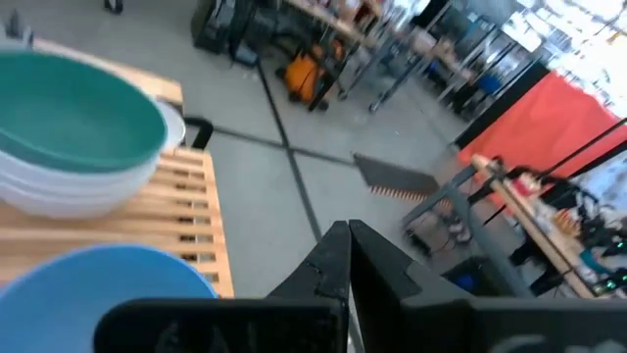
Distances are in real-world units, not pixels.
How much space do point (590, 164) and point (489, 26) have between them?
2.75 m

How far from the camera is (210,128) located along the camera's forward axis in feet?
2.56

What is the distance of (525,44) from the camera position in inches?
189.86

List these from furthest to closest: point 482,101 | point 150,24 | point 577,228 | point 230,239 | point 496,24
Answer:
point 482,101 > point 496,24 > point 150,24 > point 577,228 > point 230,239

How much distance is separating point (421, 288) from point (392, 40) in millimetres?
3696

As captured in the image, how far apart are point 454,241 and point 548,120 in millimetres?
2380

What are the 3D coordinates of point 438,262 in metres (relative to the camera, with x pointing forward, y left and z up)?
(2.574, -1.004, -0.682)

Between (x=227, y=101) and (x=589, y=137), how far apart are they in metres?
3.77

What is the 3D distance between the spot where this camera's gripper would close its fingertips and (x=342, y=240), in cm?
2.4

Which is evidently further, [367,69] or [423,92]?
[423,92]

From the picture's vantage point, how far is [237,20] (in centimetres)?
273.2

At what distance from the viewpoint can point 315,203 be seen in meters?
2.25

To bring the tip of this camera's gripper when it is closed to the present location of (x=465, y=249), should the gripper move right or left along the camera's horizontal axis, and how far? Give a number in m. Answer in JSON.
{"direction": "right", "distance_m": 1.173}

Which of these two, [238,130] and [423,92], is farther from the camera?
[423,92]

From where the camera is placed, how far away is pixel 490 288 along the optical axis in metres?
1.90

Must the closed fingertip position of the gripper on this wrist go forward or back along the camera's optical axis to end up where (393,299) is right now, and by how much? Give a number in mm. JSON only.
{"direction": "back", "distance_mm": 48}

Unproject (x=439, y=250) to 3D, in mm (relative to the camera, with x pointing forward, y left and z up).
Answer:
(2632, -1034, -599)

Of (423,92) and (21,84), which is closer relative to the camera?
(21,84)

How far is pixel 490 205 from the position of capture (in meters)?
3.26

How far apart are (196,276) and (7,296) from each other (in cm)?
11.7

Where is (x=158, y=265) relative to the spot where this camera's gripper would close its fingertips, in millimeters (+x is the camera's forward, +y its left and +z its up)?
(151, 140, -53)

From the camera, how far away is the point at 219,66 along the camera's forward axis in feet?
9.01

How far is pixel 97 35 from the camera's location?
209.7cm

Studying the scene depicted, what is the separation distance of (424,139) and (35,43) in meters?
4.47

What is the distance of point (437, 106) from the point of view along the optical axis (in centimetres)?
628.6

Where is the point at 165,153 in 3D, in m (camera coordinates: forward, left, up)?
(0.463, 0.221, 0.037)

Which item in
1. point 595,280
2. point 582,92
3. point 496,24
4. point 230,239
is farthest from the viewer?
point 496,24
